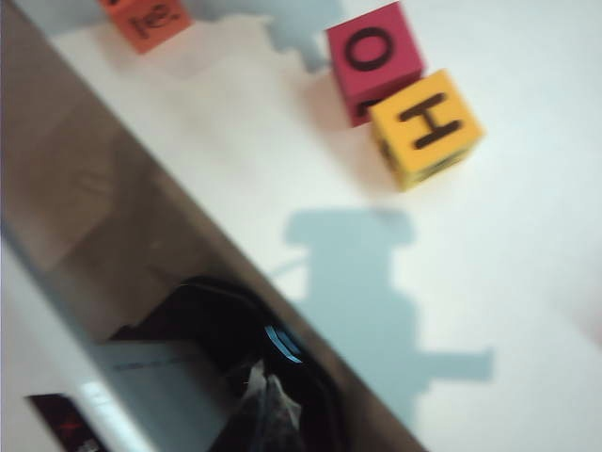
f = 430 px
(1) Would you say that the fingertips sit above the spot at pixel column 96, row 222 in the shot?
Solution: no
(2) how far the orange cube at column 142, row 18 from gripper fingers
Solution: 31.9 cm
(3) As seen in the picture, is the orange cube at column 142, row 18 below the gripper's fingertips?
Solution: no
